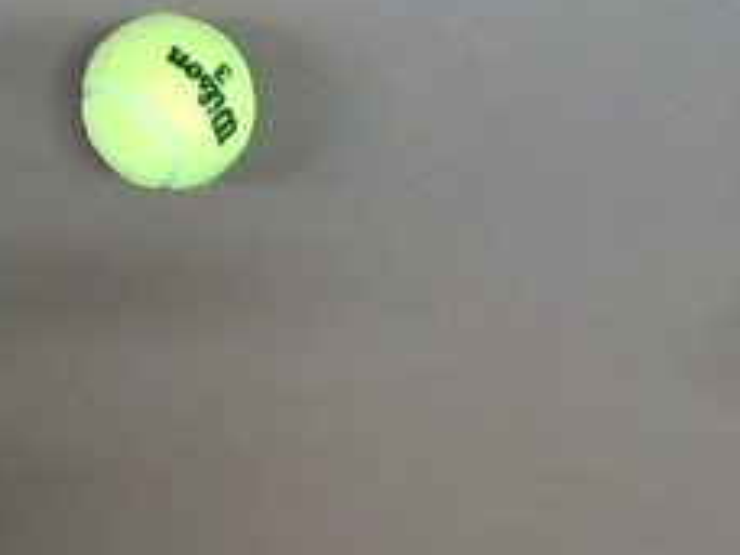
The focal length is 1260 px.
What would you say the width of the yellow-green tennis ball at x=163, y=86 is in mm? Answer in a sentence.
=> It's about 65 millimeters across.
